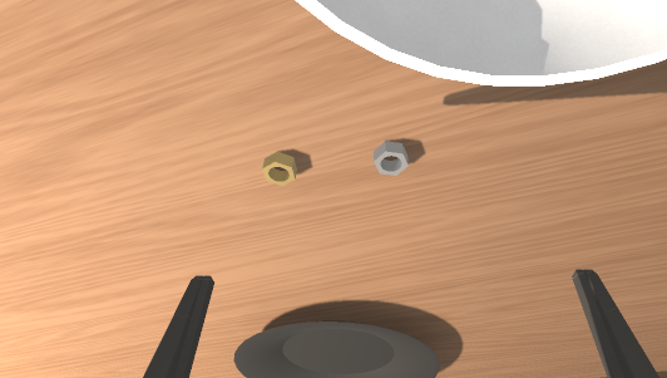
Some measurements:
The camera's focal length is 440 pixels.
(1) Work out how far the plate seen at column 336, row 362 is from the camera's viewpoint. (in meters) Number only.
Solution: 0.345
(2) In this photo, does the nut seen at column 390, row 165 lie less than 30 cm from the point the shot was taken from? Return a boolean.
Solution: True
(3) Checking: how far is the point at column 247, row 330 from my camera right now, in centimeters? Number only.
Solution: 32.1
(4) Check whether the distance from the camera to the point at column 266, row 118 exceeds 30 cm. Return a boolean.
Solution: False
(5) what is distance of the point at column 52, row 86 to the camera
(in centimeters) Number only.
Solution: 17.7
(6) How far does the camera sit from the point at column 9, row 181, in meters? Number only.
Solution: 0.218
